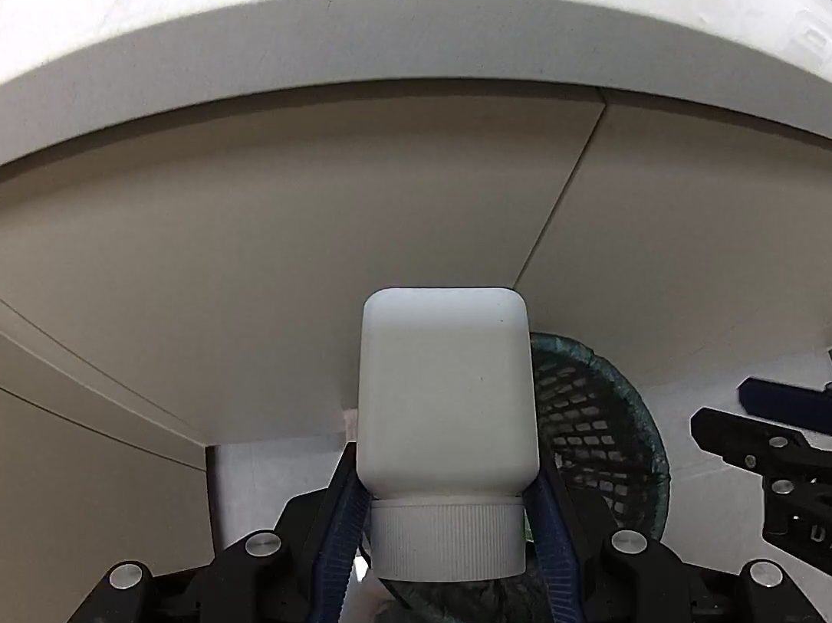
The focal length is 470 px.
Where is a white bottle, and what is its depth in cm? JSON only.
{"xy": [448, 394], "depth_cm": 10.1}
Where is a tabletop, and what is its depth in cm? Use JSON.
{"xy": [295, 41], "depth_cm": 12.4}
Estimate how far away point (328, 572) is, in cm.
7.4
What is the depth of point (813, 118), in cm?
17.2
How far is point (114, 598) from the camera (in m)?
0.054
